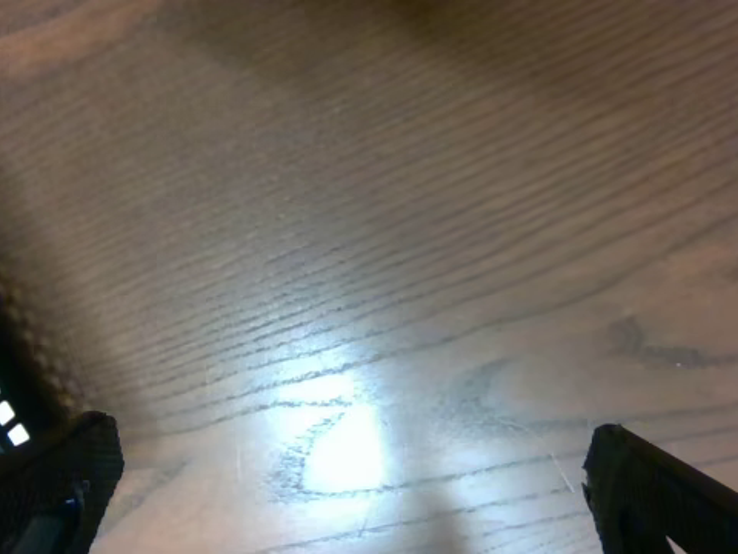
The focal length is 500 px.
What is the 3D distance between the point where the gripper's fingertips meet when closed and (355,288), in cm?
12.5

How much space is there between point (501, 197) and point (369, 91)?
68mm

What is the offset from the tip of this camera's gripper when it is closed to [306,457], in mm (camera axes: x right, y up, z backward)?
(-26, -53, -145)

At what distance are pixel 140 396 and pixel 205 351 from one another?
0.04 metres

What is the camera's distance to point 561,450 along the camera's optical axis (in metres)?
0.24

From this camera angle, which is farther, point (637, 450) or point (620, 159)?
point (620, 159)

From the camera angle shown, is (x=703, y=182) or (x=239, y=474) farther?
(x=239, y=474)

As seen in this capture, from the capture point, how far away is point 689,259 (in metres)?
0.21

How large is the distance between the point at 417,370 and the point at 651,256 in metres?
0.11

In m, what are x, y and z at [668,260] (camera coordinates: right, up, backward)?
(0.124, 0.007, -0.211)

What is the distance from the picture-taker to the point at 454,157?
0.20 metres

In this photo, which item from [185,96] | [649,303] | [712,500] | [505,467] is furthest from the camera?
[505,467]

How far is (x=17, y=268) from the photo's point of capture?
0.21 metres

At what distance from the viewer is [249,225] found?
0.21 m

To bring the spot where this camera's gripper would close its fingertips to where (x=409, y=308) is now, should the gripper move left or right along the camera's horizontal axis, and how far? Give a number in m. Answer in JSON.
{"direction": "right", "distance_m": 0.022}

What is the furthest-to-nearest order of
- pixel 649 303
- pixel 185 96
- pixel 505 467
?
pixel 505 467 > pixel 649 303 > pixel 185 96

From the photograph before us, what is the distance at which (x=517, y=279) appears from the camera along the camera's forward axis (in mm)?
214

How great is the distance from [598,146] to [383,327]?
113 millimetres

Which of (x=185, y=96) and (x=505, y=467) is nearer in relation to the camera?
(x=185, y=96)

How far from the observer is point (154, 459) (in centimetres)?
24.2

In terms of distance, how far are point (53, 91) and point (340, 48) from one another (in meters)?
0.12

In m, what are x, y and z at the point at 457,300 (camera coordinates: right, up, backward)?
(0.038, -0.010, -0.217)

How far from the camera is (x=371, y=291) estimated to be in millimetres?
216

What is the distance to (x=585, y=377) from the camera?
0.742 feet

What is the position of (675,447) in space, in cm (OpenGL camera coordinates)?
(14.2, -7.9, -23.5)

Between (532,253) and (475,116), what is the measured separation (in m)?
0.06

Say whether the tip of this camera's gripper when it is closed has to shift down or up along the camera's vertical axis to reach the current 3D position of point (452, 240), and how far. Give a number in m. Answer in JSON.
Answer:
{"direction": "up", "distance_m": 0.050}
